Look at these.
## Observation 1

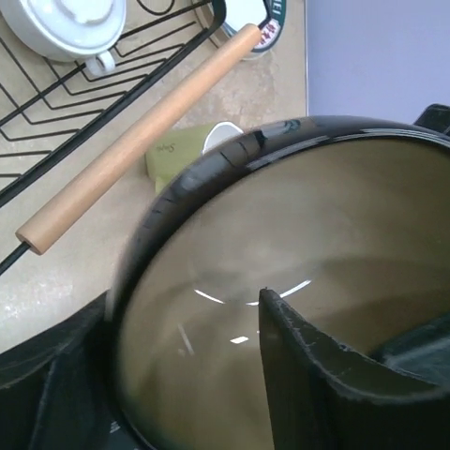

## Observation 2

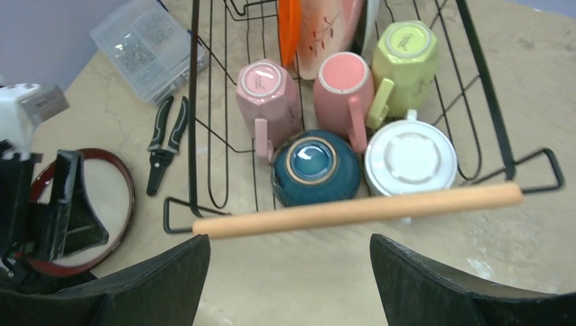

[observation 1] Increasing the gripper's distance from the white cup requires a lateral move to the right.
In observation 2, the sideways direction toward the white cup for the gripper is right.
